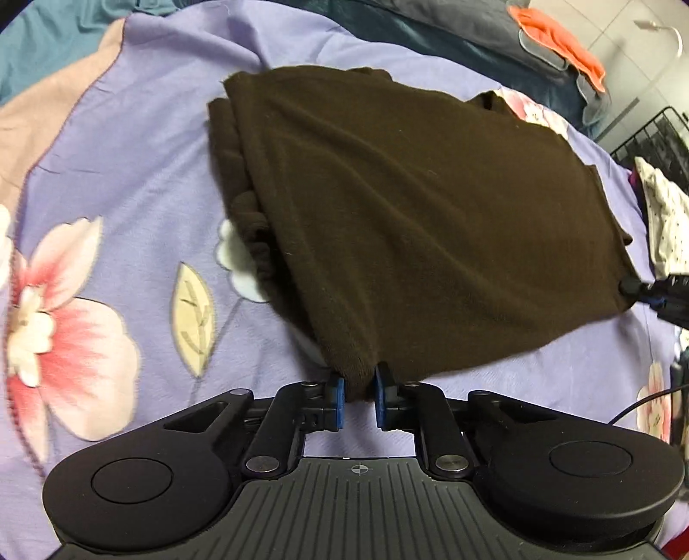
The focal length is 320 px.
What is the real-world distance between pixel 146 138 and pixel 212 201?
84 millimetres

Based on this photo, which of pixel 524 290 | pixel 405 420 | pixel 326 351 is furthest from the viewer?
pixel 524 290

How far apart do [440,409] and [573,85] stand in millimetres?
824

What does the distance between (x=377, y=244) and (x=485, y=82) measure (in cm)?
34.5

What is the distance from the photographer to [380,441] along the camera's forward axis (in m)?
0.152

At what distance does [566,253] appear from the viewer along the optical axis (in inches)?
9.56

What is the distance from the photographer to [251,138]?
181 mm

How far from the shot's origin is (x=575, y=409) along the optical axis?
0.648 ft

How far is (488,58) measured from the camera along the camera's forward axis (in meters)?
0.540

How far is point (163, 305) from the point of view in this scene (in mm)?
145

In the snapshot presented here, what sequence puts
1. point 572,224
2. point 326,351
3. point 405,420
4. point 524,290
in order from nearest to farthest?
point 405,420
point 326,351
point 524,290
point 572,224

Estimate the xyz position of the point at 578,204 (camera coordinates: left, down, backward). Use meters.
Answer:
(-0.246, -0.097, -0.283)

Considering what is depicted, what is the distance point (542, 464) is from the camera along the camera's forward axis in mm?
51

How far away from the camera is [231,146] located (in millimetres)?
181

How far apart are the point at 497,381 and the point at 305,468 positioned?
16.2cm

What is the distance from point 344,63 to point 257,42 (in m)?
0.089

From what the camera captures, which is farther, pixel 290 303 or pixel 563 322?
pixel 563 322

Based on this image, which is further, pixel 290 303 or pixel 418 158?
pixel 418 158

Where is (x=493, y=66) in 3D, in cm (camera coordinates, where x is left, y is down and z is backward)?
(-31.7, -51.9, -55.6)

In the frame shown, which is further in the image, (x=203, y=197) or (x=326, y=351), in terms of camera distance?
(x=203, y=197)

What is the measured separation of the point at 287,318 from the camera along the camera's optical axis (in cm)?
16.4

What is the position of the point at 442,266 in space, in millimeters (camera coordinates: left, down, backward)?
(-50, -15, -180)

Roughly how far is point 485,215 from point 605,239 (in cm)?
19.8
